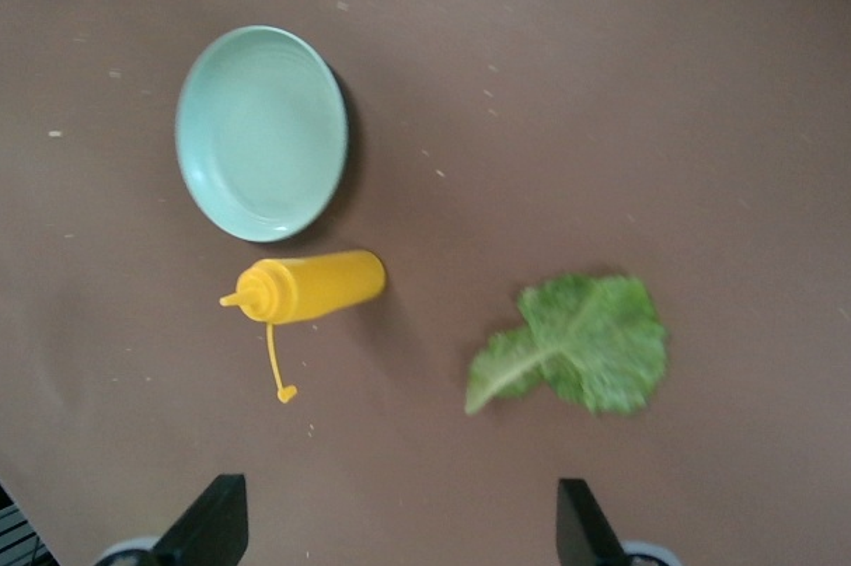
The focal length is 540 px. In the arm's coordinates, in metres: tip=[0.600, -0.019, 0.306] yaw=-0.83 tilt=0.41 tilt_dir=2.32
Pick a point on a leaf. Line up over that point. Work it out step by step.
Leaf: pixel (593, 336)
Going straight down, the gripper lands at: (571, 328)
Gap right in the picture ≈ 0.017 m
Gap up in the picture ≈ -0.006 m
Picture right, in the arm's axes = (cos(yaw), sin(yaw)) = (cos(-0.83), sin(-0.83)) = (0.675, -0.738)
Picture up, in the arm's axes = (-sin(yaw), cos(yaw)) = (0.738, 0.675)
Move = gap right × picture right + gap up × picture up = 0.017 × (0.675, -0.738) + (-0.006) × (0.738, 0.675) = (0.007, -0.017) m
Target = tip + move = (0.600, -0.019) + (0.007, -0.017) = (0.607, -0.036) m
Length of the move = √(0.007² + (-0.017)²) = 0.018 m
Already lined up (within 0.02 m)? 0.018 < 0.02, so yes
